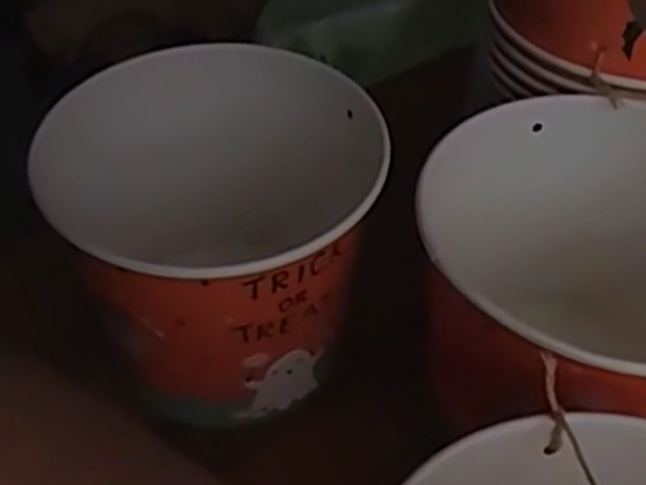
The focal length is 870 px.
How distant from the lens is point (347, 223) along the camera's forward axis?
0.359 metres

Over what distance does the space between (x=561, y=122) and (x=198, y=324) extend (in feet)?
0.650

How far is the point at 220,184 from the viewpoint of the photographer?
0.500 m

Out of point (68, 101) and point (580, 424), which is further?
point (68, 101)

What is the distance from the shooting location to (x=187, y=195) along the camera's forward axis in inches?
19.60

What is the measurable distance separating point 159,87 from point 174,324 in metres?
0.138

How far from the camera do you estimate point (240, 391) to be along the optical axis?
0.420 m

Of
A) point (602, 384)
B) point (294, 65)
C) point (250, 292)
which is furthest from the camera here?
point (294, 65)

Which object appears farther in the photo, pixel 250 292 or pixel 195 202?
pixel 195 202

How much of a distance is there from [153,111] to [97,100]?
31 mm

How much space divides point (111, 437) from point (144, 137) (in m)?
0.233

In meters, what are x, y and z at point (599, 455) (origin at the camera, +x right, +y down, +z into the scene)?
(0.091, 0.070, 0.290)

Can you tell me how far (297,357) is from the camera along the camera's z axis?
420 mm

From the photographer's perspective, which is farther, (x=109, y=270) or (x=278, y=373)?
(x=278, y=373)

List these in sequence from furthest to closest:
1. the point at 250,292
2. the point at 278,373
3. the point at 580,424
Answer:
the point at 278,373 → the point at 250,292 → the point at 580,424

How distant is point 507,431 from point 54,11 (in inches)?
42.42

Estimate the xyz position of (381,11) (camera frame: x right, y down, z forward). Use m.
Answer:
(0.059, -0.235, 0.893)

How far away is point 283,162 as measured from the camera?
500 millimetres

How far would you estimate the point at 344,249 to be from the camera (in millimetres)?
384

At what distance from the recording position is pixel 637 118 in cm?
41.4

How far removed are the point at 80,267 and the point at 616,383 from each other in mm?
217

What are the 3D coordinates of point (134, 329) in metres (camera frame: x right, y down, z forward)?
(-0.085, 0.039, 0.386)

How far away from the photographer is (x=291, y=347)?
0.409m
